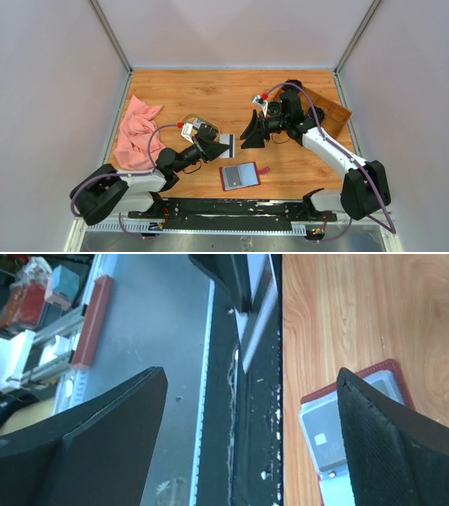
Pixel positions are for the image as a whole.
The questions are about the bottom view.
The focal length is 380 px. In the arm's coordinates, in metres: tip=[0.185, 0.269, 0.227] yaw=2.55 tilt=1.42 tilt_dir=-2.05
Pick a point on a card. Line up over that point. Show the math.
Card: at (258, 258)
Where the gripper would land: (414, 457)
Gap right in the picture ≈ 0.005 m (measured parallel to the ground, though from here the point appears left of the landing spot)
Gap up in the picture ≈ 0.057 m
Picture right, in the arm's axes = (cos(yaw), sin(yaw)) = (cos(2.55), sin(2.55)) = (-0.830, 0.558)
Picture up, in the arm's axes = (-sin(yaw), cos(yaw)) = (-0.558, -0.830)
Move = gap right × picture right + gap up × picture up = 0.005 × (-0.830, 0.558) + 0.057 × (-0.558, -0.830) = (-0.036, -0.045) m
Goal = tip + move = (0.185, 0.269) + (-0.036, -0.045) = (0.149, 0.224) m
Distance to move = √((-0.036)² + (-0.045)²) = 0.058 m
Lined up before the move (within 0.02 m)? 0.058 ≥ 0.02, so no
